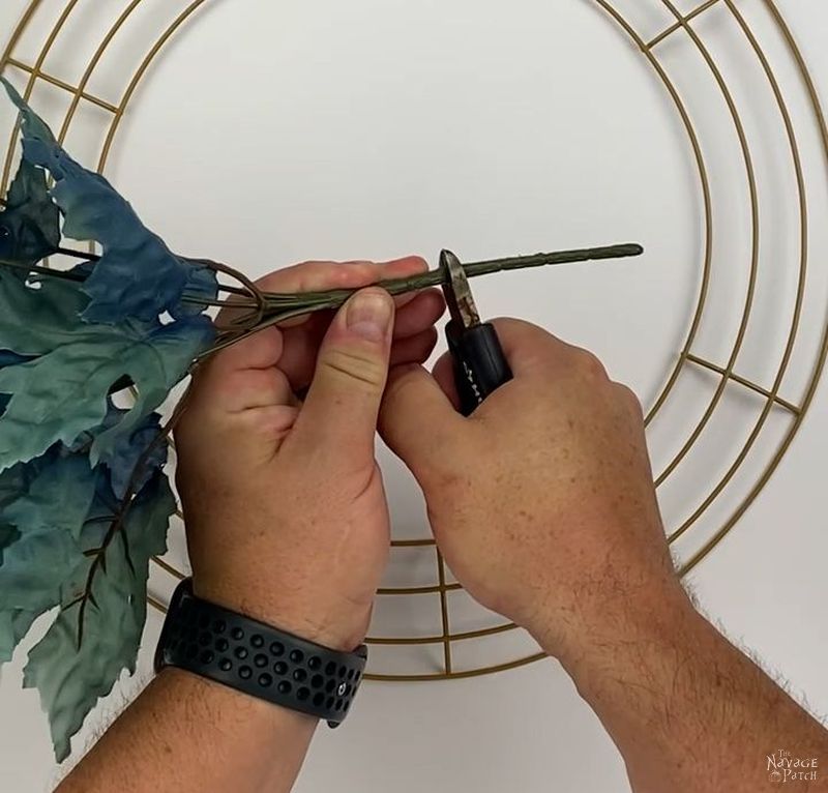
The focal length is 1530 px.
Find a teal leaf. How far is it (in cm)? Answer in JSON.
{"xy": [102, 621], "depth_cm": 50.8}
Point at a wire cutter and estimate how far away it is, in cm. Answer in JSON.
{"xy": [471, 340], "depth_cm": 56.4}
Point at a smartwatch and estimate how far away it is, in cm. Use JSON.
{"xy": [258, 657], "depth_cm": 53.7}
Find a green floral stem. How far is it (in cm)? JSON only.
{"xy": [402, 287], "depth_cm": 56.8}
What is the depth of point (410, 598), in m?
0.66
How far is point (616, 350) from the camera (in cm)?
64.7
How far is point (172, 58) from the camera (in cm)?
63.2
